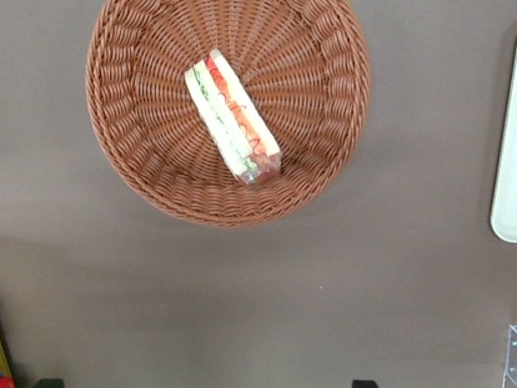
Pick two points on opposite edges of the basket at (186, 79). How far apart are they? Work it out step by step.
Physical size ≈ 29.0 cm
Edge pixels: (86, 79), (369, 79)
Apparent size = 369 − 86 = 283 px
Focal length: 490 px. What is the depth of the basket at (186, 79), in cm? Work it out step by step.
Distance from the camera = focal length × physical size ÷ apparent size = 490 × 29.0 ÷ 283 = 50.2 cm
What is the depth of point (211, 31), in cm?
51.9
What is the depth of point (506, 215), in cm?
59.2
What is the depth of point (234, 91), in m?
0.481
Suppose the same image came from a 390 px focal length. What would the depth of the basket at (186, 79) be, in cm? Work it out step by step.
Distance from the camera = focal length × physical size ÷ apparent size = 390 × 29.0 ÷ 283 = 40.0 cm
